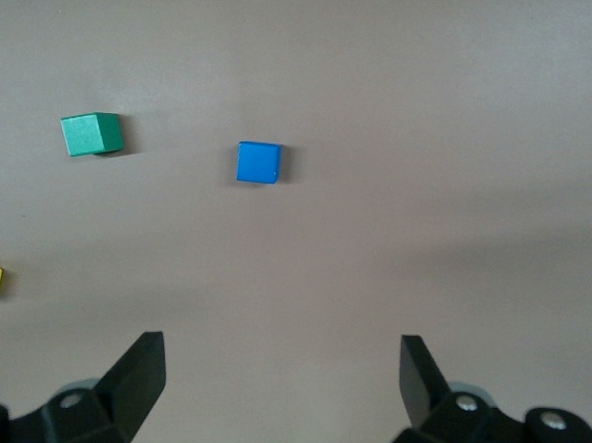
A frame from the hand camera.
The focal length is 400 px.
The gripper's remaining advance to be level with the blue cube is 357 mm.
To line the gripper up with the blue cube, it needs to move 56 mm left.
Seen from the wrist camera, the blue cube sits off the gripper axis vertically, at 64 mm up.
